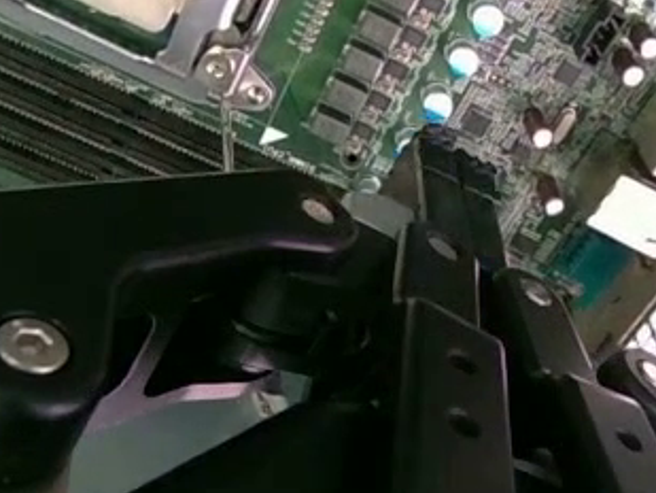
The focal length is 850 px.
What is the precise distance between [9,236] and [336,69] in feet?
0.51

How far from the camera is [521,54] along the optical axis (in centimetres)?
22.3

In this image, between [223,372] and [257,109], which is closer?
[223,372]

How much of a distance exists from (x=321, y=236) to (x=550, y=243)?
16.0 centimetres

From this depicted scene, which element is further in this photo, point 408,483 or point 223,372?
point 223,372

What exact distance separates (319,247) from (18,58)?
0.16m

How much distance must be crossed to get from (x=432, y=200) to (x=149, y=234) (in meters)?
0.06

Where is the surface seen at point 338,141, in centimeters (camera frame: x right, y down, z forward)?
(0.3, -2.9, 23.4)

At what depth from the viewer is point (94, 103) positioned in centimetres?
23.8

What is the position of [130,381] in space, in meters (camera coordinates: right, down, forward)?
(-0.022, 0.015, 0.095)

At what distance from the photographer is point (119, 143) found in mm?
244

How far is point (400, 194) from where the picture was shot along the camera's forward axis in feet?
0.48

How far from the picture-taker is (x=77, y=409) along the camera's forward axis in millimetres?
72

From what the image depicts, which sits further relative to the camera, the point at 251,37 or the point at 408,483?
the point at 251,37

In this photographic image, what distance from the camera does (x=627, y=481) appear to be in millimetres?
82

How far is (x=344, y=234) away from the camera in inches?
4.39

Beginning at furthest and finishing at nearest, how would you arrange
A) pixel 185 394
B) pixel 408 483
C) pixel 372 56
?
pixel 372 56 → pixel 185 394 → pixel 408 483

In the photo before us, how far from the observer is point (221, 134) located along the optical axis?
0.24 metres

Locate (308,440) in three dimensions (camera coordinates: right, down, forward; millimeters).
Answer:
(-2, 19, 82)

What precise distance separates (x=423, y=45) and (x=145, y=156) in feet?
0.28

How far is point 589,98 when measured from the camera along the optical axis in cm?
22.8

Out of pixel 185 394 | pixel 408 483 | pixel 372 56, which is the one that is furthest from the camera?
pixel 372 56

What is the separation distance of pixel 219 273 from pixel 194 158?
0.15m
